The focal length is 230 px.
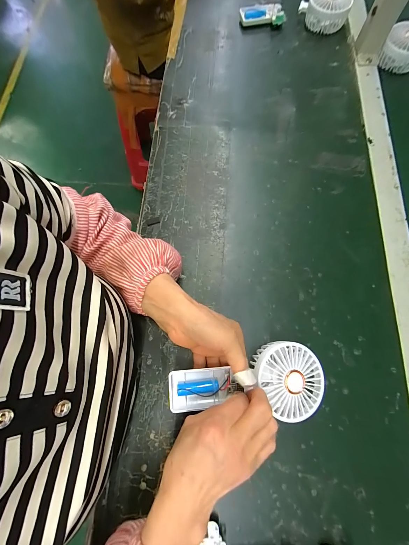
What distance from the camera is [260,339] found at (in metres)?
0.33

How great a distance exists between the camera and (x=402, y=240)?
0.38 metres

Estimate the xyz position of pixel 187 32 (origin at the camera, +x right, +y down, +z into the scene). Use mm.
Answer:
(-40, -546, 560)

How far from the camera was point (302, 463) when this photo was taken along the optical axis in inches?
10.78

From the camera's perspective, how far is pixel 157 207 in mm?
404

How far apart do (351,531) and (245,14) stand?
939 mm

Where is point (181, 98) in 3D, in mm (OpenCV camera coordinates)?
(-47, -348, 483)

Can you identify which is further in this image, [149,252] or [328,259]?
[328,259]

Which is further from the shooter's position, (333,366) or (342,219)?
(342,219)

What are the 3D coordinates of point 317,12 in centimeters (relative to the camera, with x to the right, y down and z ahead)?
(24.1, -55.5, 53.4)

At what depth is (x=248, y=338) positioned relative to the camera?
331mm

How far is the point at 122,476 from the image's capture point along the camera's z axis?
0.27m

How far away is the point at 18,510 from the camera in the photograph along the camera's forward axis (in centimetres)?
14.6

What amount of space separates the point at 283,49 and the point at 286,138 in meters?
0.26

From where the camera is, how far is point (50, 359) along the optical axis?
6.60 inches

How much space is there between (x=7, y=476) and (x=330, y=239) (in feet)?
1.46

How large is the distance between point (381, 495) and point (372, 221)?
37.5 centimetres

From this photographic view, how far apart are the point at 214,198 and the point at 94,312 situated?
28.3 centimetres

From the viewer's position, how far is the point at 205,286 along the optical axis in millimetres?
353

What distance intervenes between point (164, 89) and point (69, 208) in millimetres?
396

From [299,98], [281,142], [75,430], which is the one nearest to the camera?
[75,430]

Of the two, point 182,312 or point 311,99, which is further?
point 311,99

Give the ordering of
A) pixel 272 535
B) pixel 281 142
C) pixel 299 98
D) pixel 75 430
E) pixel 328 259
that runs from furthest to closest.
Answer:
pixel 299 98, pixel 281 142, pixel 328 259, pixel 272 535, pixel 75 430
